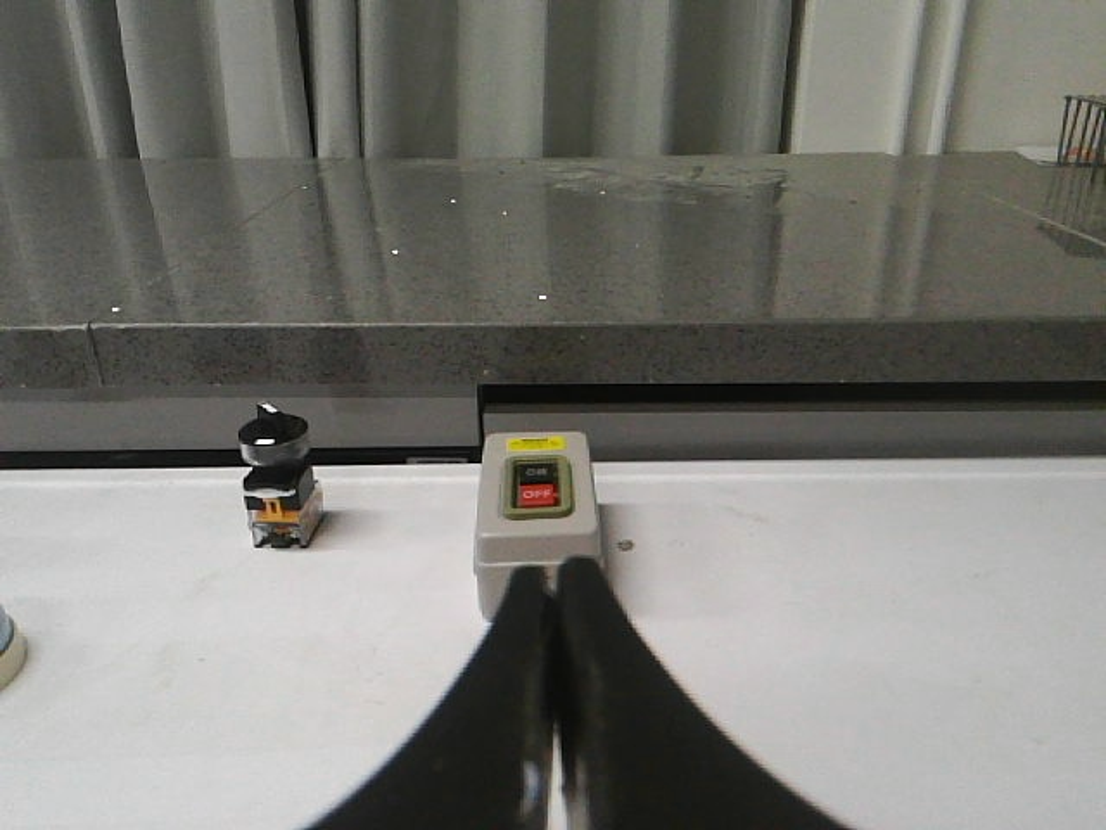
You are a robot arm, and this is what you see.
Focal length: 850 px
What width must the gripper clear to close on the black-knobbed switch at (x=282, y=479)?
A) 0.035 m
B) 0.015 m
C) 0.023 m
A) 0.035 m
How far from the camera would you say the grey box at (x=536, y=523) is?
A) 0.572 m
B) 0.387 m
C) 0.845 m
B) 0.387 m
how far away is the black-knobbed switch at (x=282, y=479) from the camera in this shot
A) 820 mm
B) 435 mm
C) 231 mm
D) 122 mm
B) 435 mm
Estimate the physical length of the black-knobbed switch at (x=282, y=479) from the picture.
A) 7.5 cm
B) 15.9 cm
A) 7.5 cm
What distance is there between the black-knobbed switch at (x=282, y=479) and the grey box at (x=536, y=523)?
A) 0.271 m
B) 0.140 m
B) 0.140 m
